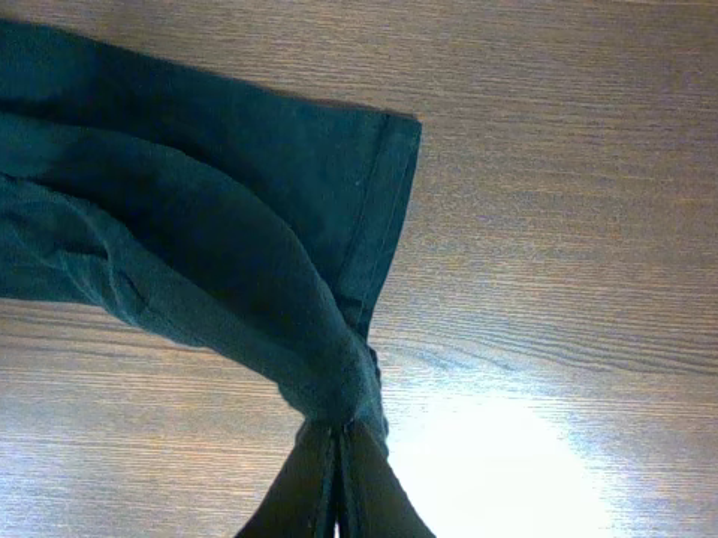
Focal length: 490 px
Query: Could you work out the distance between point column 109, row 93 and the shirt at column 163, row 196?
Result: 3.2 inches
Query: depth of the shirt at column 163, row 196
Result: 13.0 inches
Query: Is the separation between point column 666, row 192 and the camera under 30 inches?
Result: yes
